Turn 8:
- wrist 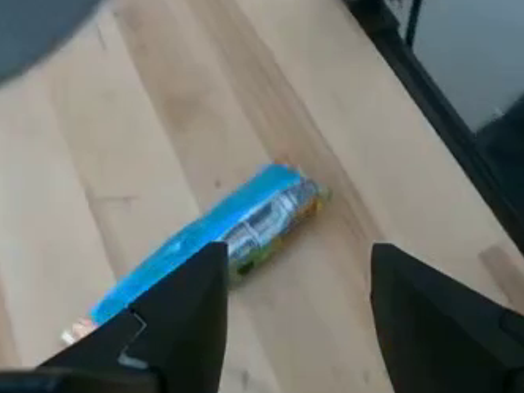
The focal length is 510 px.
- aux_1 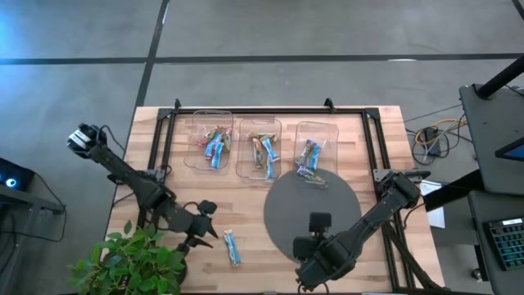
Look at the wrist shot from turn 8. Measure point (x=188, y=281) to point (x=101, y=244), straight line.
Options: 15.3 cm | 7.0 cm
15.3 cm
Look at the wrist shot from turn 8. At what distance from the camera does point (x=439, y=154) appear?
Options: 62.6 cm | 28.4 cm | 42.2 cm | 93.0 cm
28.4 cm
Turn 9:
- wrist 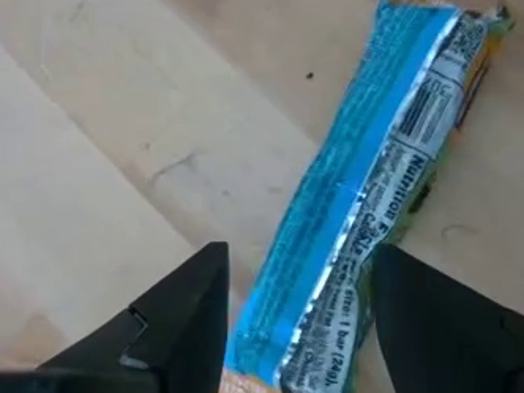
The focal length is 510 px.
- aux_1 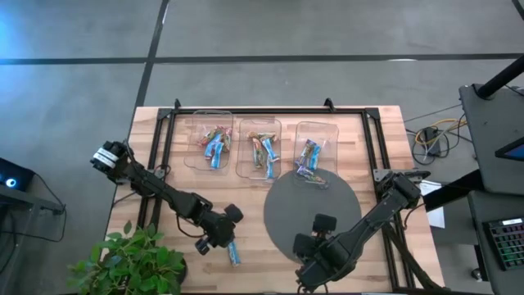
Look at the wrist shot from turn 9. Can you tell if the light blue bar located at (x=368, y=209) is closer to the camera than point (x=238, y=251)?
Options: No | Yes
Yes
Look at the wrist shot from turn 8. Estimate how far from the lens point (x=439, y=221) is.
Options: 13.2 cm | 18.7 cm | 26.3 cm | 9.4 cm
26.3 cm
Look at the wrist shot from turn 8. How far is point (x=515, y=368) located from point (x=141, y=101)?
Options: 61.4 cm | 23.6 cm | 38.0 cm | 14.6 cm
23.6 cm
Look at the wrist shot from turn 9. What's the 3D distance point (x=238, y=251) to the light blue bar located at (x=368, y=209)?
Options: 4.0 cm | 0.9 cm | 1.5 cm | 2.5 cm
4.0 cm
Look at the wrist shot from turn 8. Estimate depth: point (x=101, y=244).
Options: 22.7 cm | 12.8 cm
22.7 cm
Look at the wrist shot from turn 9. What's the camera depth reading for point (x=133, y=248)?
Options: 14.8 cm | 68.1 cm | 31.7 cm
14.8 cm
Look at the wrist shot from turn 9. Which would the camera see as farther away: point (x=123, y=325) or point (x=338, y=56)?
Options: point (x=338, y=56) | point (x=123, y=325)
point (x=338, y=56)
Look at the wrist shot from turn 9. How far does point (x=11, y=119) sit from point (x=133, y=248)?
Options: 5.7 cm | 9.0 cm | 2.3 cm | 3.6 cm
5.7 cm
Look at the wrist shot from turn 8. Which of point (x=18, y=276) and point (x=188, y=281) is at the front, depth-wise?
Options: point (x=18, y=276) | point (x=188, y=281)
point (x=188, y=281)
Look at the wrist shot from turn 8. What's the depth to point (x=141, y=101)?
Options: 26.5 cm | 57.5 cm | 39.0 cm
26.5 cm
